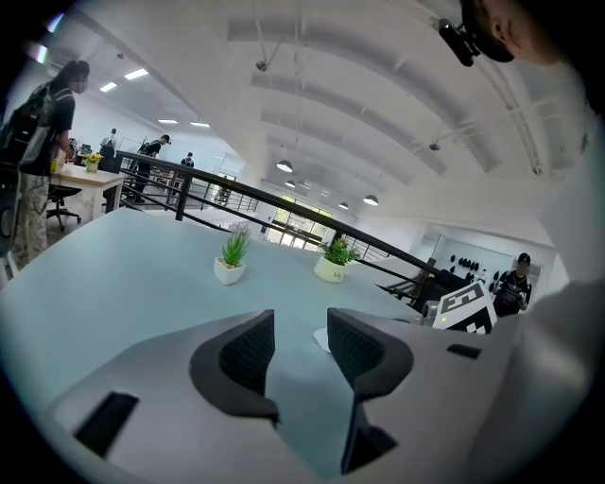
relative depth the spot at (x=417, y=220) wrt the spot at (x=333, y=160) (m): -0.75
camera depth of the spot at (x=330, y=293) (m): 0.45
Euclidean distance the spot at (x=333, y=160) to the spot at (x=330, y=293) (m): 5.23
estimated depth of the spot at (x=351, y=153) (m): 4.00
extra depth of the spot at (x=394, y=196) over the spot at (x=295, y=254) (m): 4.07
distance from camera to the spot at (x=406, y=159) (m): 3.22
